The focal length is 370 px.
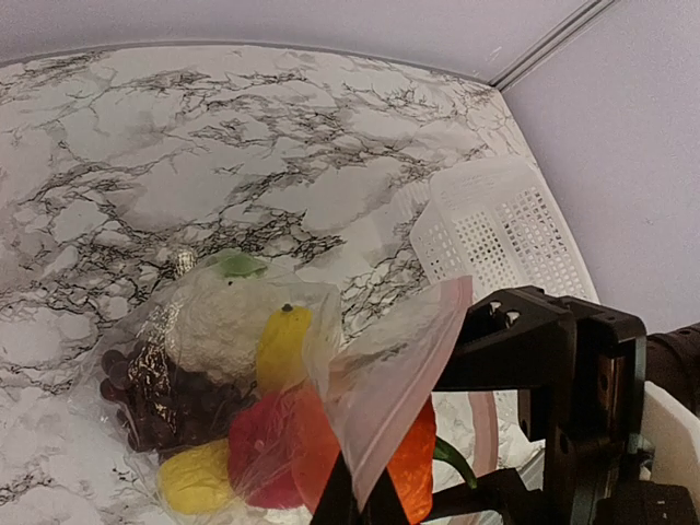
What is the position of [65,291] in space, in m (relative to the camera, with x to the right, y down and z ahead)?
(-0.265, 0.019, 0.264)

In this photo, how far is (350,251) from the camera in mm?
426

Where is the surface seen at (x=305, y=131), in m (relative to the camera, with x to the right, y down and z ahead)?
(-0.066, -0.177, 0.449)

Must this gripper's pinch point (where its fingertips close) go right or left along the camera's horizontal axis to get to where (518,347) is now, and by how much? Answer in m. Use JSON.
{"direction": "right", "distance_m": 0.046}

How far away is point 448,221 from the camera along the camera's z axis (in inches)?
20.03

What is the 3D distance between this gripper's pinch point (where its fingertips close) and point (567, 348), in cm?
6.7

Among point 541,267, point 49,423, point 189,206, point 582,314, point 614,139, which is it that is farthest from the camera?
point 614,139

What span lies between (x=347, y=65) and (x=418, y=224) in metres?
0.296

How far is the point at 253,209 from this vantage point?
15.04 inches

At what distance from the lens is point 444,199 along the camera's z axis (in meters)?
0.505

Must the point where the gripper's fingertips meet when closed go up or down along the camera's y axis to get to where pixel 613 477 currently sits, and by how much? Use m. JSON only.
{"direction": "down", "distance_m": 0.019}

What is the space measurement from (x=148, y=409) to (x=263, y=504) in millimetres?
116

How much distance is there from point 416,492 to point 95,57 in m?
0.539

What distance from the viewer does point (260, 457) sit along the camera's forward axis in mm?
194

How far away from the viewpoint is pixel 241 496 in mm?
191

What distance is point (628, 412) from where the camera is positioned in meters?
0.092

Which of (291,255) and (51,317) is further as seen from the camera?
(291,255)

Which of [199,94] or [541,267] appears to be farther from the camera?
[541,267]

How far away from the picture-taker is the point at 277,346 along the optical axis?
252mm

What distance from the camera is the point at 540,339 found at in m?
0.097

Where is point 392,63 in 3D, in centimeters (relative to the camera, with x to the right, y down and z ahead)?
(6.4, -37.1, 59.5)

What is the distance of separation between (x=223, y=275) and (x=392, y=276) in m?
0.205

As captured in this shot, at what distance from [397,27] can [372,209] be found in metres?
0.350

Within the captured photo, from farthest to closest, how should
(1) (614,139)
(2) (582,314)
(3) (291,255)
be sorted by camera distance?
(1) (614,139)
(3) (291,255)
(2) (582,314)

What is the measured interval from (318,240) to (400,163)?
19.0 centimetres

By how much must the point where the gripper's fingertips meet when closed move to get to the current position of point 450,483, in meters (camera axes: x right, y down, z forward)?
(0.113, 0.208, 0.298)

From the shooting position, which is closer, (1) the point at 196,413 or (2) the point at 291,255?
(1) the point at 196,413
